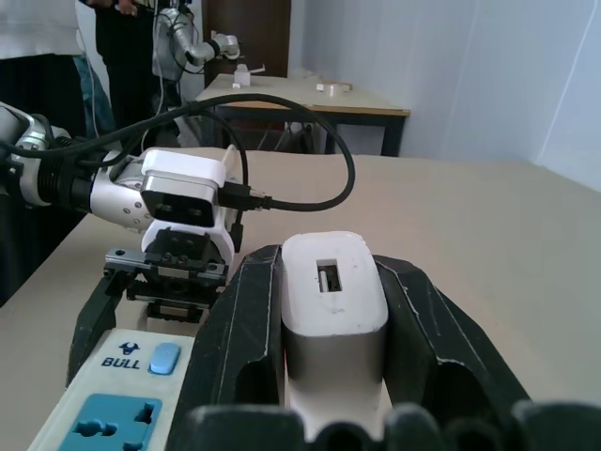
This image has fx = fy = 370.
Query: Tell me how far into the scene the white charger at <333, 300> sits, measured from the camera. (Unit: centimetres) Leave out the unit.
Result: 7.8
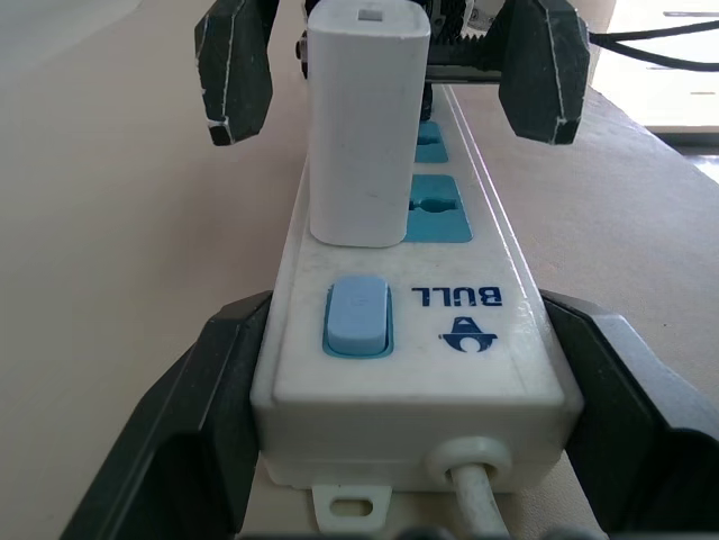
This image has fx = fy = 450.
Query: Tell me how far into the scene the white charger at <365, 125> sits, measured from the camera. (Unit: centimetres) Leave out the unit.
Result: 8.7
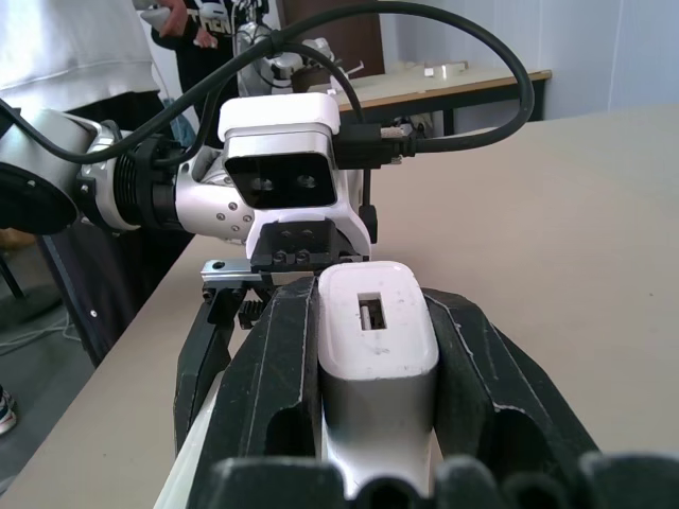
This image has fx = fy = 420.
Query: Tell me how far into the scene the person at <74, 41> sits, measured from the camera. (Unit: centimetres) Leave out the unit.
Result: 74.6
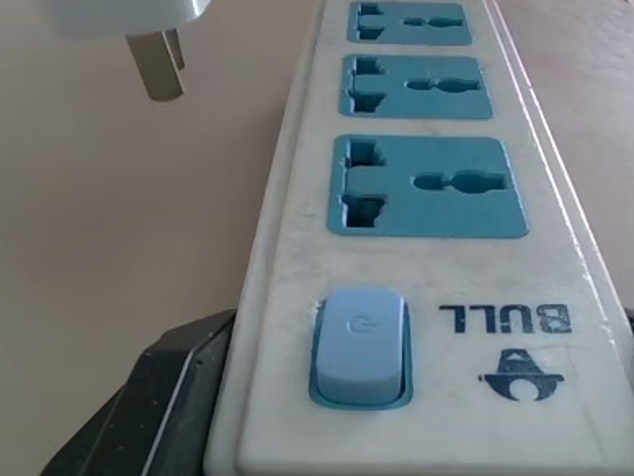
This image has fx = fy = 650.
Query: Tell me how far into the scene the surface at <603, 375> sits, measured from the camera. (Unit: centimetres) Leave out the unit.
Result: 7.8
